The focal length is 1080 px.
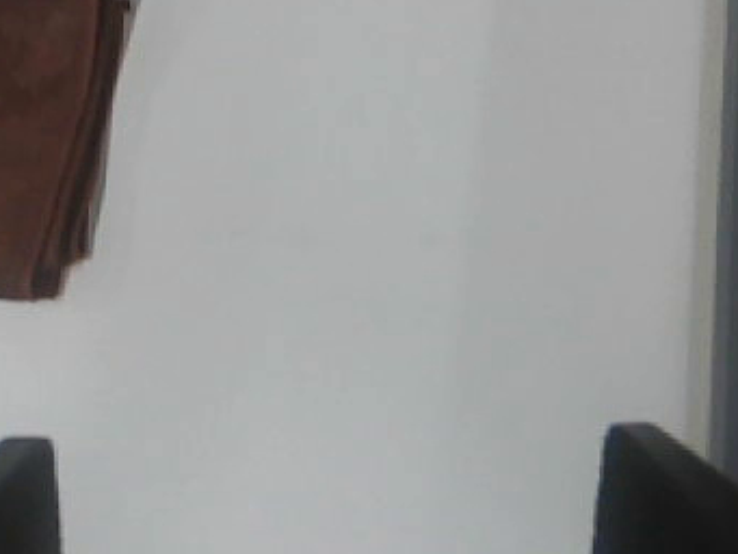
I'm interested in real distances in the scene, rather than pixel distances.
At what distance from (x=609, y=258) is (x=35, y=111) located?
0.845 ft

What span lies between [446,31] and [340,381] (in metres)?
0.160

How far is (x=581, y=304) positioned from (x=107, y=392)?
0.665ft

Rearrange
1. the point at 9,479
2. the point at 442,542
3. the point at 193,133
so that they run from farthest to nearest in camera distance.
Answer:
the point at 193,133 → the point at 442,542 → the point at 9,479

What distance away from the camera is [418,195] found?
461mm

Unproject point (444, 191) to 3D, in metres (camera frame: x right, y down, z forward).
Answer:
(0.032, -0.036, 0.460)

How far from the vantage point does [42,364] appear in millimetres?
471

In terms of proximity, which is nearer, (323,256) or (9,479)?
(9,479)

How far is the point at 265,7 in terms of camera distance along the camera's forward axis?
490 mm

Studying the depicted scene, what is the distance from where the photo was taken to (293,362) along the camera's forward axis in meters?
0.454

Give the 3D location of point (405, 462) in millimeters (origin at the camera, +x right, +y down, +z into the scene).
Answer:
(15, 74, 439)

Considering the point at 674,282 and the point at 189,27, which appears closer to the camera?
the point at 674,282

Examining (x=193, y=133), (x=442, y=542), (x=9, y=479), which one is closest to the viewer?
(x=9, y=479)

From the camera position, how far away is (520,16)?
0.471m

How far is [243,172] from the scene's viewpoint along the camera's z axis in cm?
47.5

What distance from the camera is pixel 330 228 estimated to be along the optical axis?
46.4 centimetres

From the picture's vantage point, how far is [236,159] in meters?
0.477

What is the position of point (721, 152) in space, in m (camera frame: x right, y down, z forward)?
(0.142, -0.051, 0.445)

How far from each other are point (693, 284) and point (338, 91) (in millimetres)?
170

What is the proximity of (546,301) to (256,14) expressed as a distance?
186 millimetres

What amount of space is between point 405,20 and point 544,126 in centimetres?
7.9

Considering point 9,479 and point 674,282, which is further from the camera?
point 674,282

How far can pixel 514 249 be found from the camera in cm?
45.0
